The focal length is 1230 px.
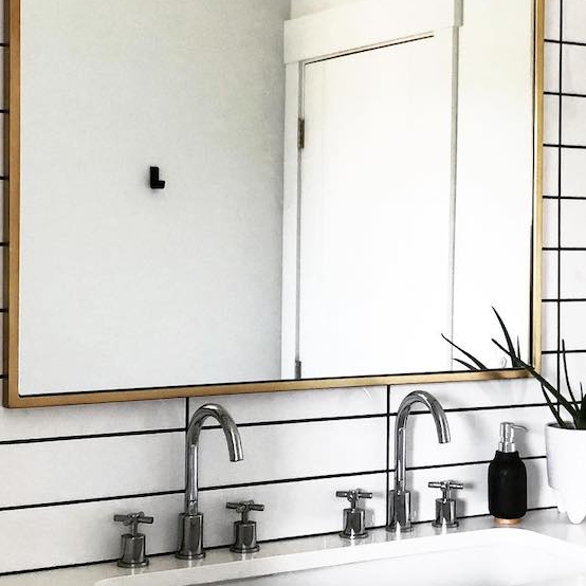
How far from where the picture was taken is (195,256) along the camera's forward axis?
6.34 feet

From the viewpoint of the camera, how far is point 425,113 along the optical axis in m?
2.12

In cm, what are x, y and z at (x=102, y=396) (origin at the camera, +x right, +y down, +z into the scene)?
(-28, 15, 186)

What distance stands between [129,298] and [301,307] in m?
0.29

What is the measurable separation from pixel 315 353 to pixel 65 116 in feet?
1.82

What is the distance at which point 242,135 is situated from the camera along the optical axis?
1965 millimetres

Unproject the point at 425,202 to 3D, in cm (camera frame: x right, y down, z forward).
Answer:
(23, -16, 212)

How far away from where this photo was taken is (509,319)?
7.25 feet

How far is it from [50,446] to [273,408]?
0.36 metres

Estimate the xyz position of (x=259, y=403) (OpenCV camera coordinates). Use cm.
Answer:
(-5, 18, 200)

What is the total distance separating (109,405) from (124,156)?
1.24ft

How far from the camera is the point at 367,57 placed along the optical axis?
2.06 meters

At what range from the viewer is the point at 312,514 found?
206cm

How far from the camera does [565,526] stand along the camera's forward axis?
2.12 meters

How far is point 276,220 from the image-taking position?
199cm

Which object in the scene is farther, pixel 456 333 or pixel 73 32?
pixel 456 333

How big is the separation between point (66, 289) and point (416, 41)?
2.44 feet

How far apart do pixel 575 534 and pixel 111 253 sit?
895 mm

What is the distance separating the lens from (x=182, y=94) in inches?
75.4
